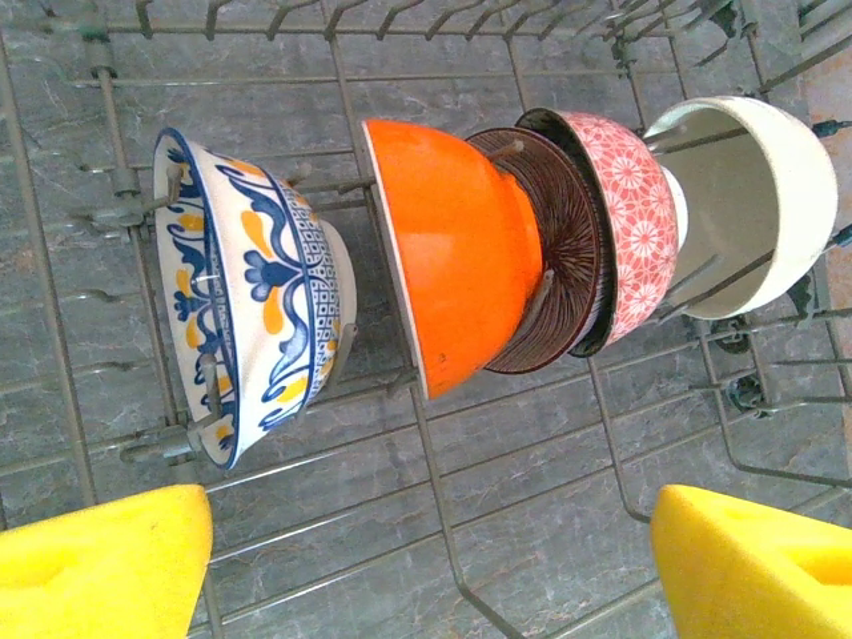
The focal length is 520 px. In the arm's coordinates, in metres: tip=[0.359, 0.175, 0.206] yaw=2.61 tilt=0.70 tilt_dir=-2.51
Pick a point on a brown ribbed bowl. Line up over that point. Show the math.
Brown ribbed bowl: at (553, 254)
Spot straight below the gripper: (316, 446)
Gap right in the picture ≈ 0.079 m
Gap up in the picture ≈ 0.079 m
Picture right, in the arm's axes = (cos(yaw), sin(yaw)) = (cos(2.61), sin(2.61)) = (-0.862, 0.507)
Picture up, in the arm's axes = (-sin(yaw), cos(yaw)) = (-0.507, -0.862)
Move = gap right × picture right + gap up × picture up = 0.079 × (-0.862, 0.507) + 0.079 × (-0.507, -0.862) = (-0.108, -0.028) m
New position = tip + move = (0.359, 0.175) + (-0.108, -0.028) = (0.251, 0.147) m
Length of the move = √((-0.108)² + (-0.028)²) = 0.112 m
Lined up before the move (within 0.02 m)? 0.112 ≥ 0.02, so no
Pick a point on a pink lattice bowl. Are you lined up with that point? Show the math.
Pink lattice bowl: at (626, 220)
Spot straight below the gripper: (316, 446)
Gap right in the picture ≈ 0.095 m
Gap up in the picture ≈ 0.086 m
Picture right, in the arm's axes = (cos(yaw), sin(yaw)) = (cos(2.61), sin(2.61)) = (-0.862, 0.507)
Picture up, in the arm's axes = (-sin(yaw), cos(yaw)) = (-0.507, -0.862)
Move = gap right × picture right + gap up × picture up = 0.095 × (-0.862, 0.507) + 0.086 × (-0.507, -0.862) = (-0.125, -0.026) m
New position = tip + move = (0.359, 0.175) + (-0.125, -0.026) = (0.234, 0.149) m
Length of the move = √((-0.125)² + (-0.026)²) = 0.128 m
Lined up (within 0.02 m)? 0.128 ≥ 0.02, so no
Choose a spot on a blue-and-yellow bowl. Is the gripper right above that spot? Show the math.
Blue-and-yellow bowl: at (254, 294)
Spot straight below the gripper: (316, 446)
Gap right in the picture ≈ -0.033 m
Gap up in the picture ≈ 0.050 m
Picture right, in the arm's axes = (cos(yaw), sin(yaw)) = (cos(2.61), sin(2.61)) = (-0.862, 0.507)
Picture up, in the arm's axes = (-sin(yaw), cos(yaw)) = (-0.507, -0.862)
Move = gap right × picture right + gap up × picture up = -0.033 × (-0.862, 0.507) + 0.050 × (-0.507, -0.862) = (0.003, -0.060) m
New position = tip + move = (0.359, 0.175) + (0.003, -0.060) = (0.362, 0.115) m
Length of the move = √(0.003² + (-0.060)²) = 0.060 m
Lined up (within 0.02 m)? 0.060 ≥ 0.02, so no
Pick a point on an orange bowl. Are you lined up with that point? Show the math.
Orange bowl: at (459, 254)
Spot straight below the gripper: (316, 446)
Gap right in the picture ≈ 0.033 m
Gap up in the picture ≈ 0.069 m
Picture right, in the arm's axes = (cos(yaw), sin(yaw)) = (cos(2.61), sin(2.61)) = (-0.862, 0.507)
Picture up, in the arm's axes = (-sin(yaw), cos(yaw)) = (-0.507, -0.862)
Move = gap right × picture right + gap up × picture up = 0.033 × (-0.862, 0.507) + 0.069 × (-0.507, -0.862) = (-0.063, -0.043) m
New position = tip + move = (0.359, 0.175) + (-0.063, -0.043) = (0.296, 0.132) m
Length of the move = √((-0.063)² + (-0.043)²) = 0.076 m
Lined up (within 0.02 m)? 0.076 ≥ 0.02, so no
